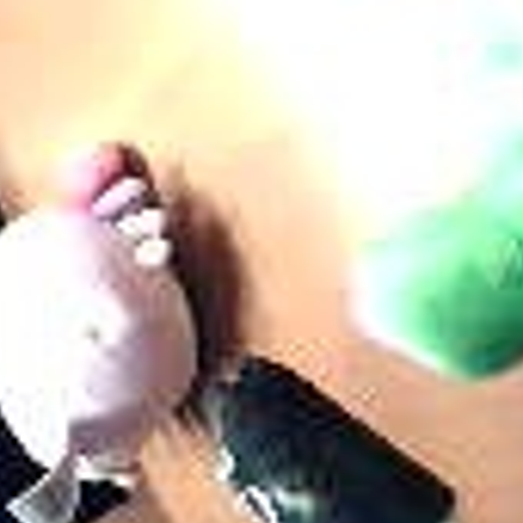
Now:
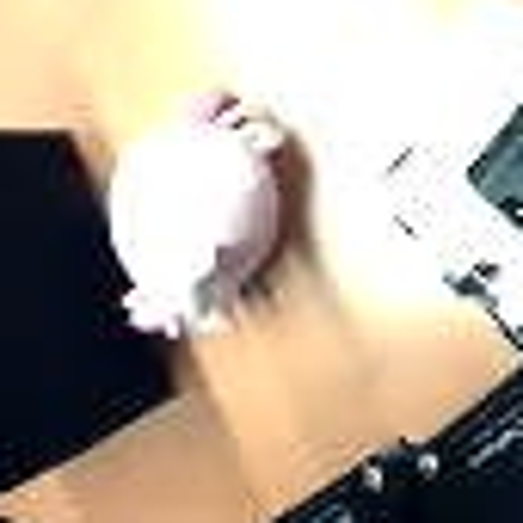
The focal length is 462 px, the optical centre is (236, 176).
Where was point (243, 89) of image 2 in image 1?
[145, 147]
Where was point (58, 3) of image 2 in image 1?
out of view
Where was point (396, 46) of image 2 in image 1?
[356, 82]
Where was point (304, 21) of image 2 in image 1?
[214, 43]
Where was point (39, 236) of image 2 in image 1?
out of view
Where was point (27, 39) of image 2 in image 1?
out of view
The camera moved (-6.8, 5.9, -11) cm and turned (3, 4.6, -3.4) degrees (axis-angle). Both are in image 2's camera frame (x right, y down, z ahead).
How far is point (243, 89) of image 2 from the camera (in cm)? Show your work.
Same point in image 1: (145, 147)
Lens distortion: small
Corrected for the turn = (145, 147) rotated by (-3, -4.6, 3.4) degrees = (107, 164)
Shift in x = 107 - 243 = -136 px
Pixels from centre = 107 - 236 = -129 px
Depth = (focal length * move right - pixels from centre * move ahead) / shift = (462 * (-6.8) - (-129) * (-11)) / (-136) = (-3141.6 - 1419) / (-136) = -4560.6 / (-136) = 33.5 cm
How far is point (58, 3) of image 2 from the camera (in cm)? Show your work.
Same point in image 1: out of view, so can't triangulate
Depth ≈ 45.7 cm
